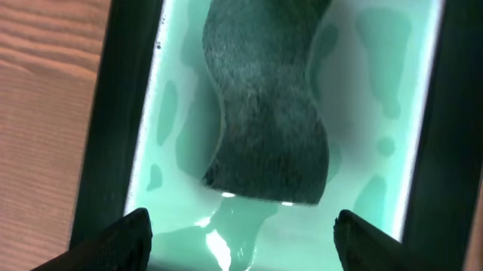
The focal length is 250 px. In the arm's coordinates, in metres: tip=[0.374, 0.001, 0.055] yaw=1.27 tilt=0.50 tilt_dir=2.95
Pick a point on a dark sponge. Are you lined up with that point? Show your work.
Dark sponge: at (269, 165)
Where the gripper would land: (245, 203)
Error right in the picture ≈ 0.011 m
Error up in the picture ≈ 0.020 m
Picture right, in the arm's axes = (cos(yaw), sin(yaw)) = (cos(1.27), sin(1.27)) = (0.296, 0.955)
Picture up, in the arm's axes = (-sin(yaw), cos(yaw)) = (-0.955, 0.296)
Move = error right × picture right + error up × picture up = 0.011 × (0.296, 0.955) + 0.020 × (-0.955, 0.296) = (-0.016, 0.016) m
New position = tip + move = (0.374, 0.001) + (-0.016, 0.016) = (0.358, 0.017) m
Distance to move = √((-0.016)² + 0.016²) = 0.023 m
Lined up (within 0.02 m)? 0.023 ≥ 0.02, so no
